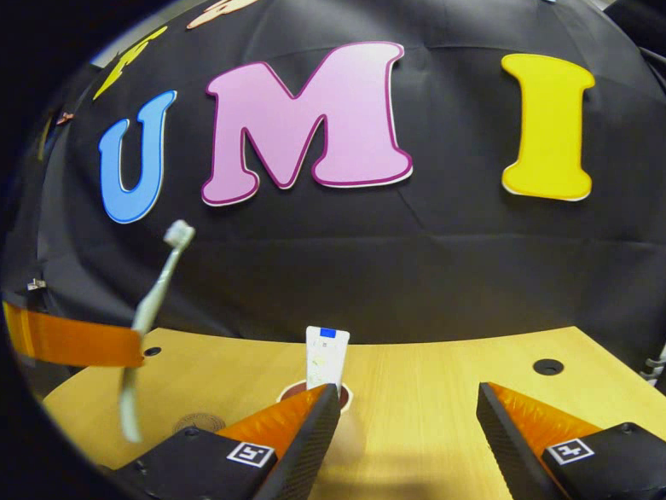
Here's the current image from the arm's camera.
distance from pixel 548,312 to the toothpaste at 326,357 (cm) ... 44.3
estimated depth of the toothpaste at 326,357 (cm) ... 26.7
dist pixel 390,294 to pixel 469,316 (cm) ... 15.7
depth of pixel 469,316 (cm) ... 44.4
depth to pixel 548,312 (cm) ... 39.7
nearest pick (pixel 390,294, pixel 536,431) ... pixel 536,431
